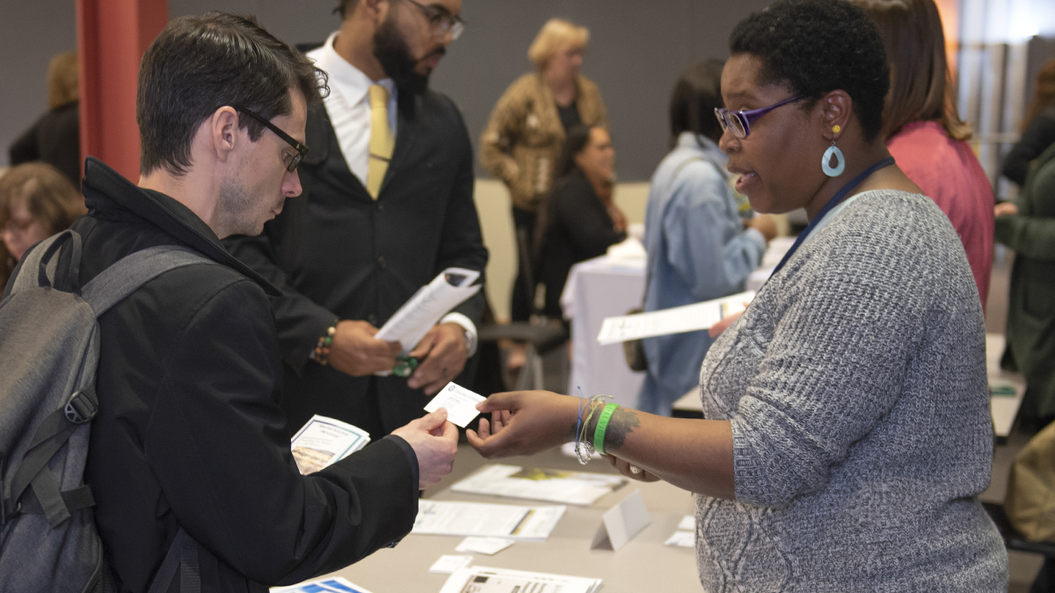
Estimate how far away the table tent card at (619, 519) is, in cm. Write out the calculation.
Edge pixels: (590, 548), (643, 503)
Actual span ~ 14.0 cm
Span in pixels = sqrt((643 - 590)**2 + (548 - 503)**2) = 70 px
Focal length ~ 980 px
Distance = focal length * actual span / span in pixels = 980 * 14.0 / 70 = 196.0 cm
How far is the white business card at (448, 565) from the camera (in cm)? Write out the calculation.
Edge pixels: (432, 564), (470, 564)
Actual span ~ 7.2 cm
Span in pixels = 470 - 432 = 38 px
Distance = focal length * actual span / span in pixels = 980 * 7.2 / 38 = 185.7 cm
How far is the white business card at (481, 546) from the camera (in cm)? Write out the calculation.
Edge pixels: (455, 549), (514, 541)
Actual span ~ 11.7 cm
Span in pixels = sqrt((514 - 455)**2 + (549 - 541)**2) = 60 px
Distance = focal length * actual span / span in pixels = 980 * 11.7 / 60 = 191.1 cm
